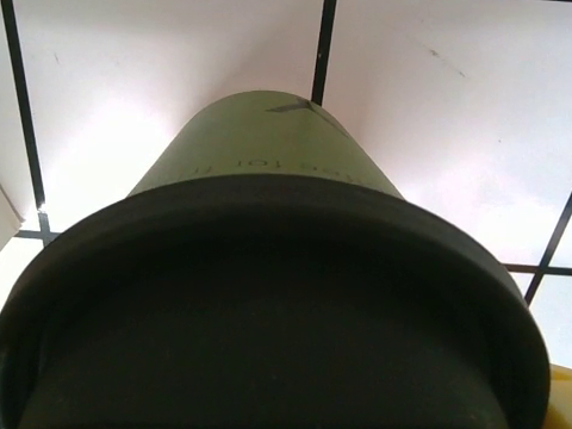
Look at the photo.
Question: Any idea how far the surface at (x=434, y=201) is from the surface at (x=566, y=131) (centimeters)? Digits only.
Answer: 4.9

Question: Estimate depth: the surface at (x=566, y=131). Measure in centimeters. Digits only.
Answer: 16.8

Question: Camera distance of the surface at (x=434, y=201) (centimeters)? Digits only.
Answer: 18.0

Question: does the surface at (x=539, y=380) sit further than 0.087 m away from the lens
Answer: no

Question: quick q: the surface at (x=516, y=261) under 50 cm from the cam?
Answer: yes

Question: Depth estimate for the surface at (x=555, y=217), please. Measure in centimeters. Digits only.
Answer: 18.5

